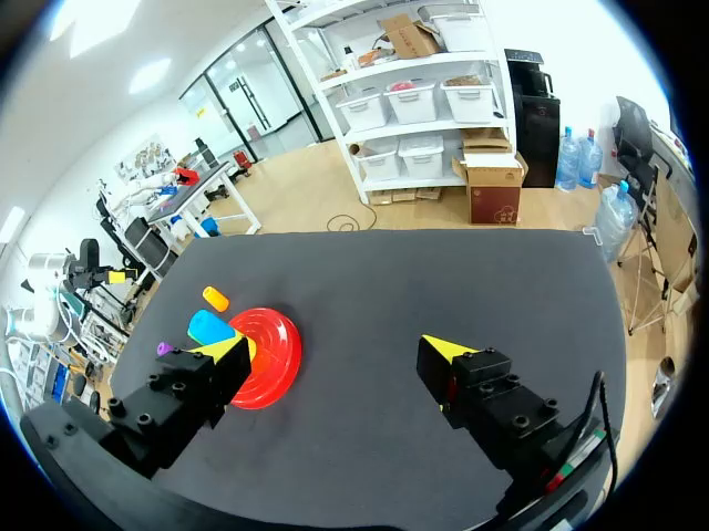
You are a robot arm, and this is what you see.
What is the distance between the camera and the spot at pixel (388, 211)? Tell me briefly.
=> About 169 centimeters.
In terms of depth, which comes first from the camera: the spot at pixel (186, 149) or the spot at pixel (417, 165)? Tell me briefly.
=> The spot at pixel (417, 165).
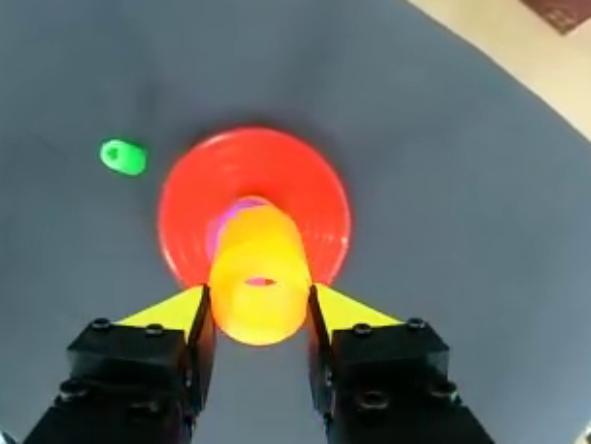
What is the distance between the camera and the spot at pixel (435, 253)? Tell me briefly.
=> About 40 centimeters.
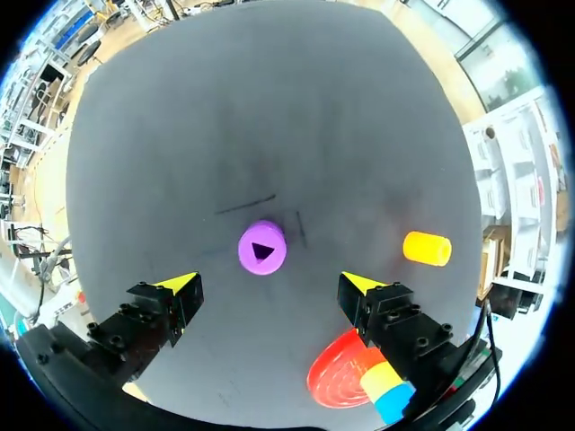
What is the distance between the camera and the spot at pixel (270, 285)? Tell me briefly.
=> About 17 centimeters.
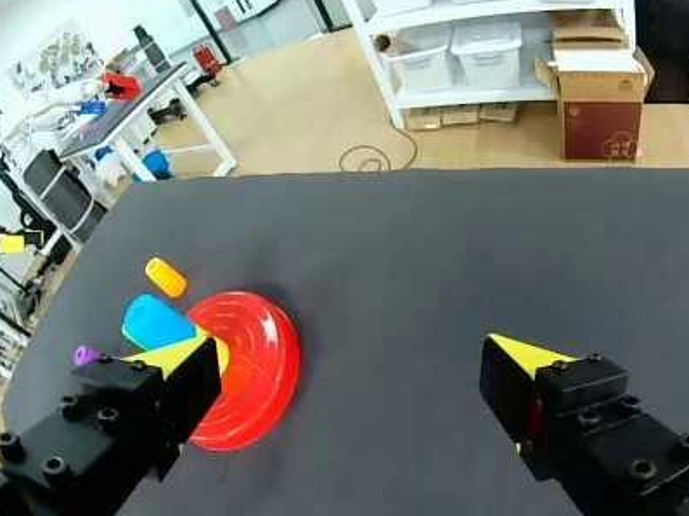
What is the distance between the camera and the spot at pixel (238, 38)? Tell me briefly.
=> About 353 centimeters.
